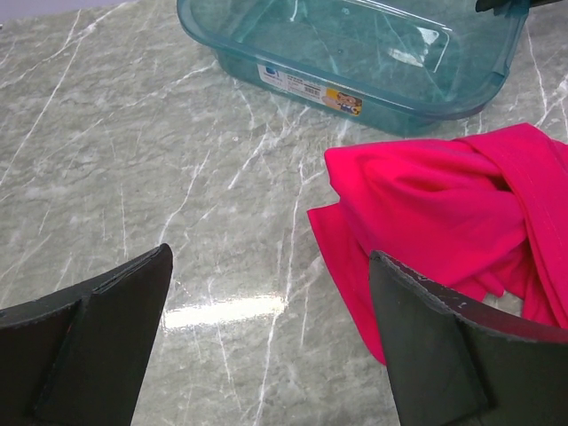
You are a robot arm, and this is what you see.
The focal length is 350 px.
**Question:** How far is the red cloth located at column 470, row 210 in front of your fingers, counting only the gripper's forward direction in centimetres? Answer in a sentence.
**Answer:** The forward distance from the fingertips along the tool axis to the red cloth is 9.3 centimetres.

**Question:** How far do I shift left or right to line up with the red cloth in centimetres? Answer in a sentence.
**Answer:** Taken left-right from the claw, the red cloth is located 15.0 centimetres to the right.

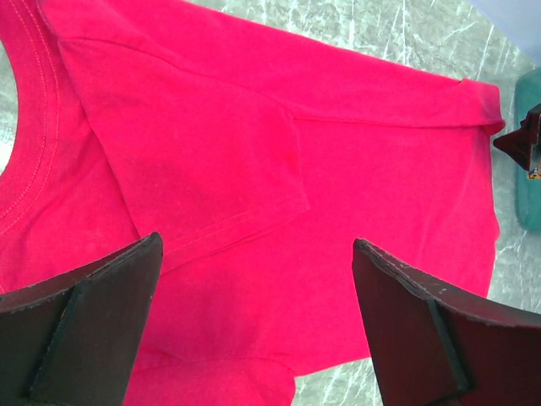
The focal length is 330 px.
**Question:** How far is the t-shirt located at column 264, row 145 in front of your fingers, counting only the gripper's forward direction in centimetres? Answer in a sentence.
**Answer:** The forward distance from the fingertips along the tool axis to the t-shirt is 17.4 centimetres.

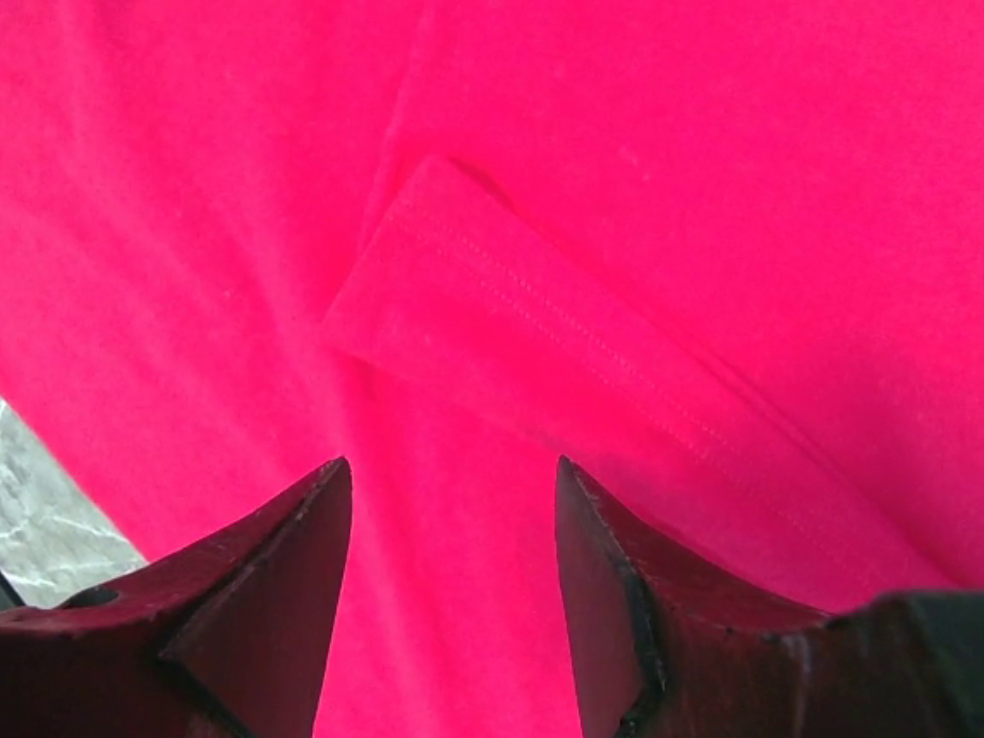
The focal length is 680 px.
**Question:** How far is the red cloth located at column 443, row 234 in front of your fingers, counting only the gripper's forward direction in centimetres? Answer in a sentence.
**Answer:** The forward distance from the fingertips along the tool axis to the red cloth is 8.2 centimetres.

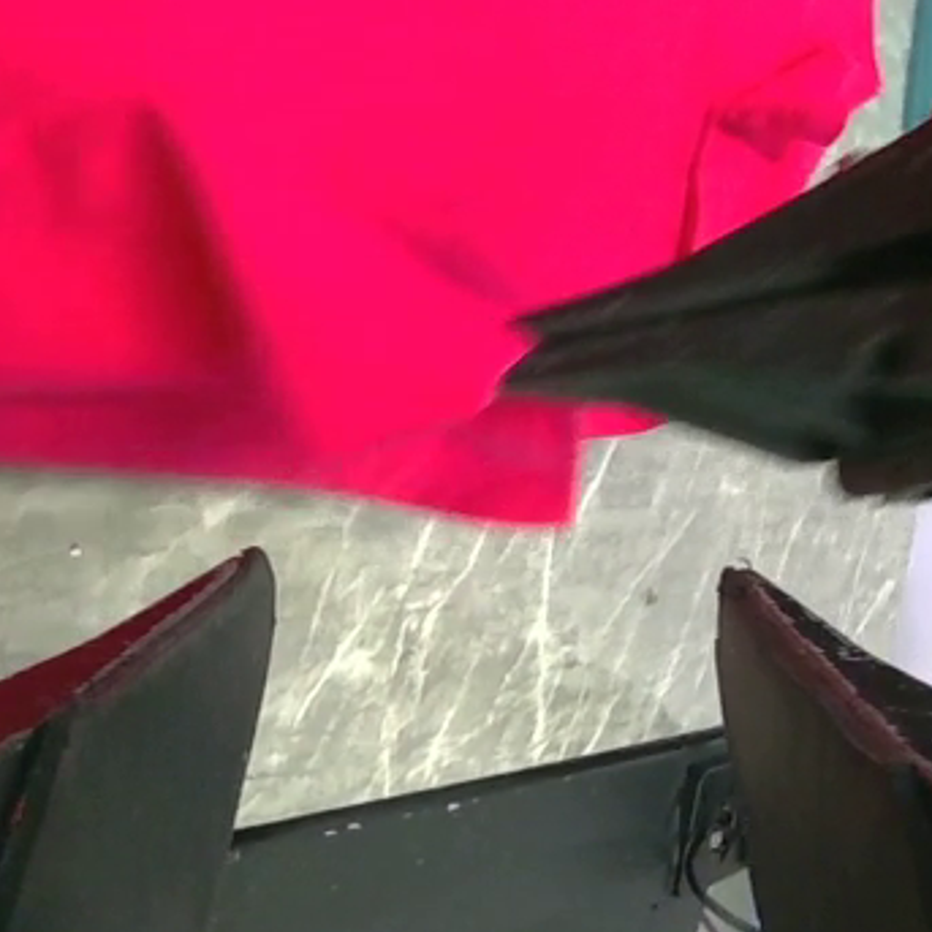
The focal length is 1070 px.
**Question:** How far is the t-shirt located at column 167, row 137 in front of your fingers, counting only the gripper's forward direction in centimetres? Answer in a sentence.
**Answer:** The forward distance from the fingertips along the tool axis to the t-shirt located at column 167, row 137 is 6.9 centimetres.

